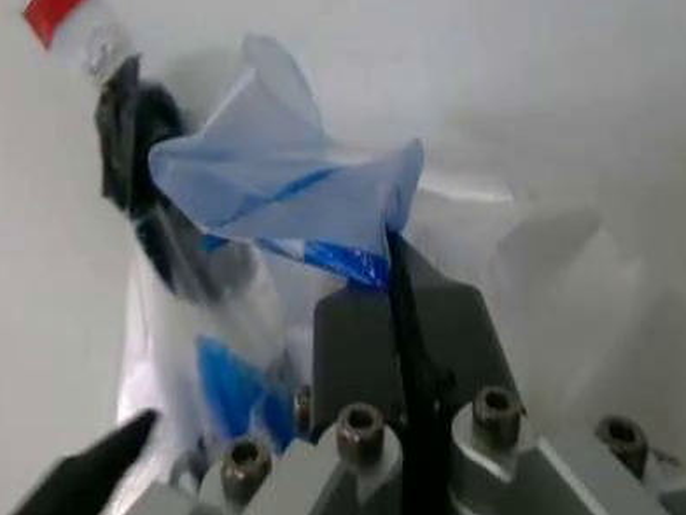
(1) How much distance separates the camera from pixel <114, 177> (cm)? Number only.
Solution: 35.0
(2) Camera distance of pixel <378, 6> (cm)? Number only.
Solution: 32.6
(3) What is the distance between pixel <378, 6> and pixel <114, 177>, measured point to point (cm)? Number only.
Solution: 17.8
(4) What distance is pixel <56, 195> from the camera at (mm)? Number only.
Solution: 391
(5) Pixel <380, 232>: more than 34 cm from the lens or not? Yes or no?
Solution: no
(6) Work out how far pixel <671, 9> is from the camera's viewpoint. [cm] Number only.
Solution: 29.6
